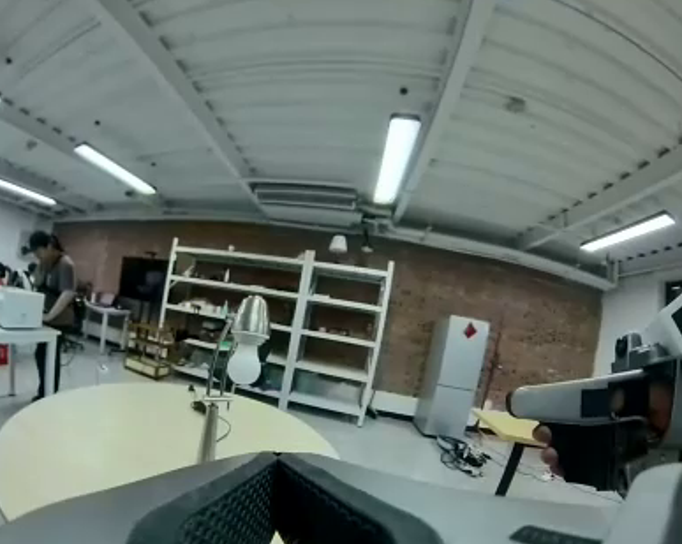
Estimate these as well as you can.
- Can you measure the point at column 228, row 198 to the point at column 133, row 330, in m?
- Roughly 2.637 m.
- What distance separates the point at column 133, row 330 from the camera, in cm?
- Approximately 332.0 cm.
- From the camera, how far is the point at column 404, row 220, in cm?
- I'd estimate 402.6 cm.
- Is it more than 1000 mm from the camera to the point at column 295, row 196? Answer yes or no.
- yes
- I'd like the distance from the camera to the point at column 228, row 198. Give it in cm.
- Somewhere near 390.9 cm.
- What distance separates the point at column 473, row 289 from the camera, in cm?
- About 384.9 cm from the camera.
